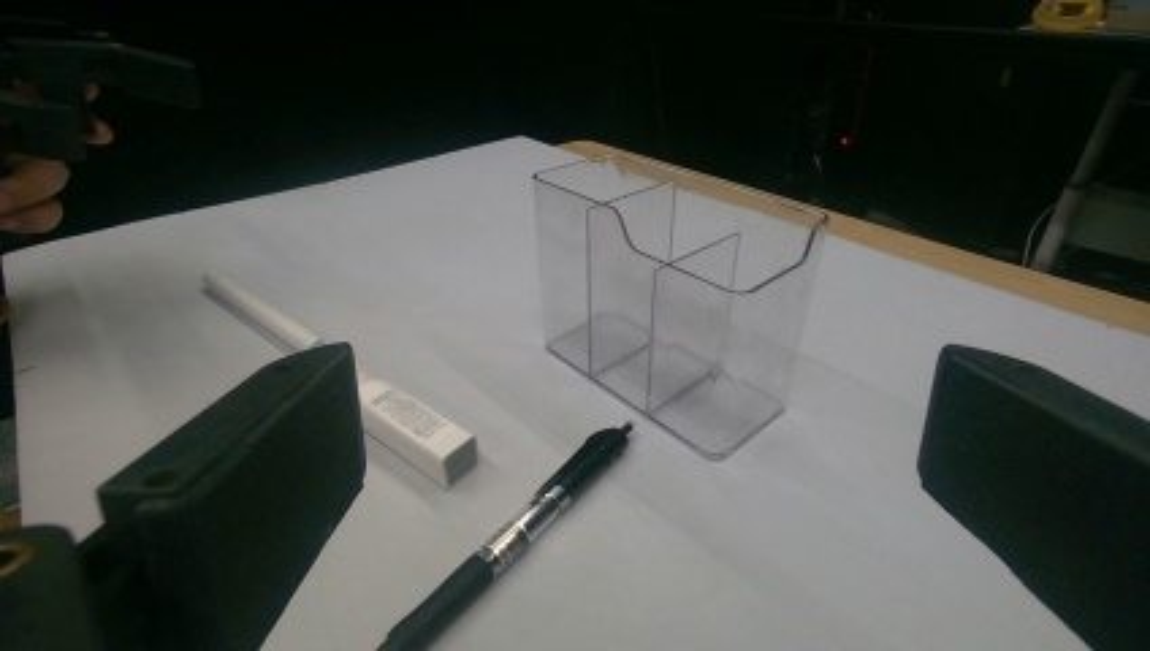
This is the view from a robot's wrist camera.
- teleop here, will the holder fit between the pads at 23 cm open? Return a boolean.
- True
- please estimate depth for the black pen
Answer in a sentence.
- The depth of the black pen is 25.2 cm.
- So how far is the black pen at 598,459 from the holder at 695,332? Answer in a sentence.
- Taking depth into account, the black pen at 598,459 and the holder at 695,332 are 6.8 cm apart.
